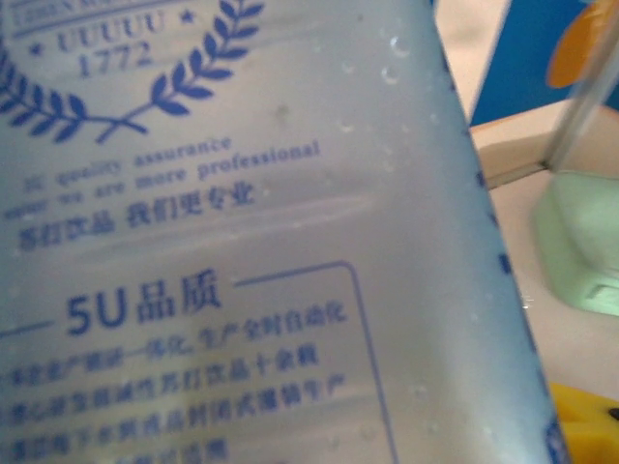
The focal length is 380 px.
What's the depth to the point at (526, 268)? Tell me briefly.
The point at (526, 268) sits about 59.8 cm away.
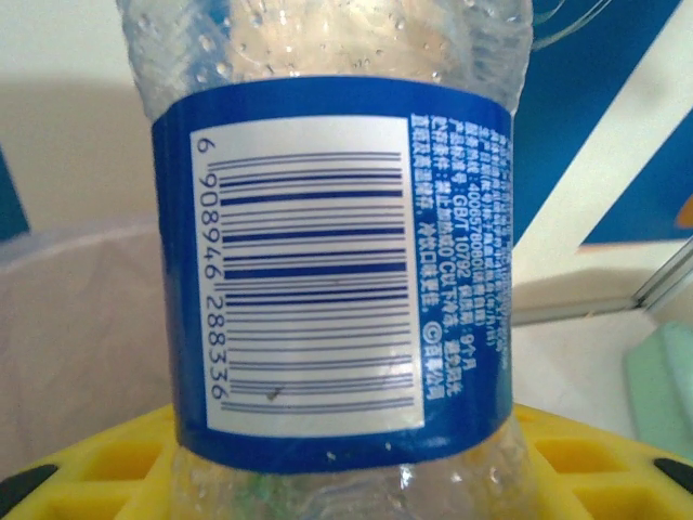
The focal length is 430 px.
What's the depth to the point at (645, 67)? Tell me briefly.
The point at (645, 67) sits about 42.0 cm away.
